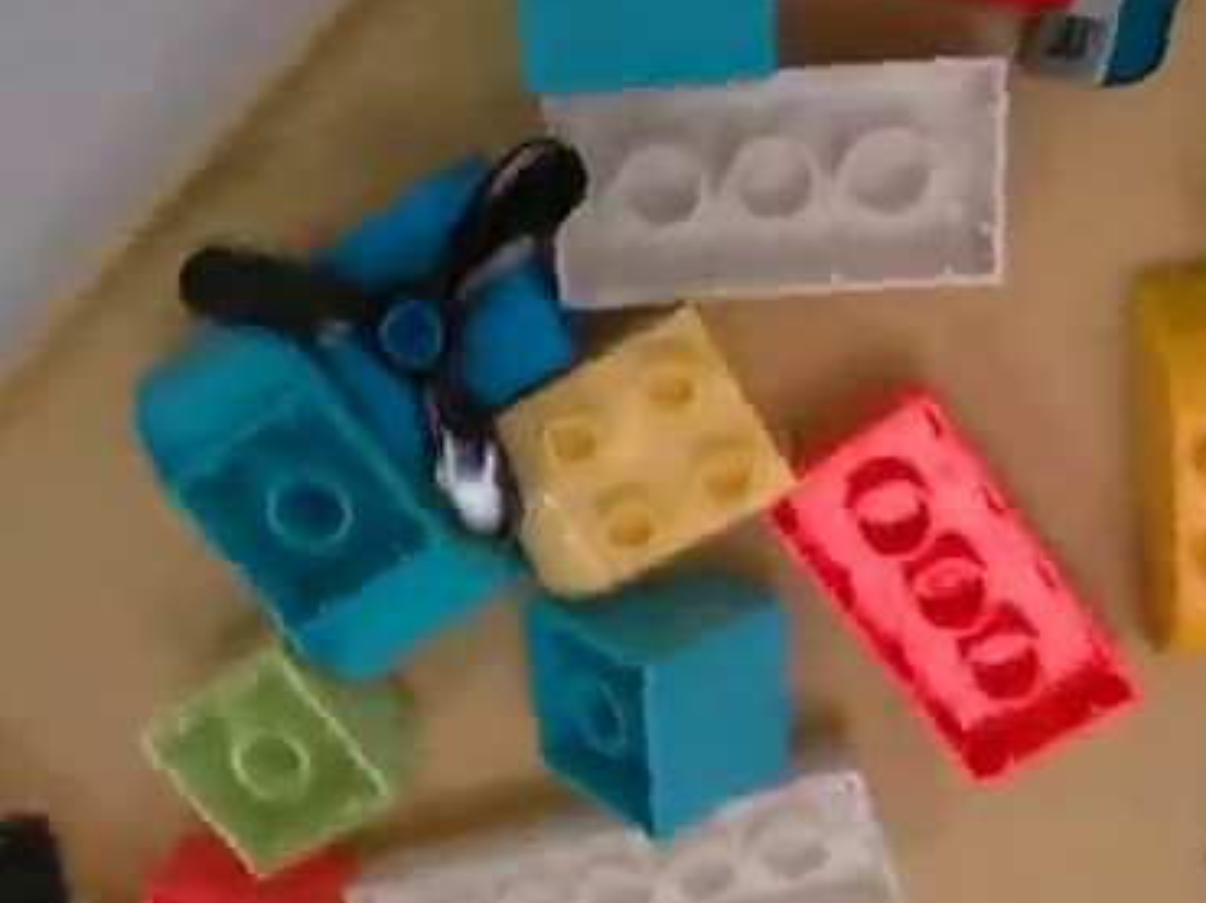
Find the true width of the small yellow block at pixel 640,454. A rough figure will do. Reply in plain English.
4 centimeters, roughly.
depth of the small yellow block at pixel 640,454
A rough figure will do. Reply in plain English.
19 centimeters, roughly.
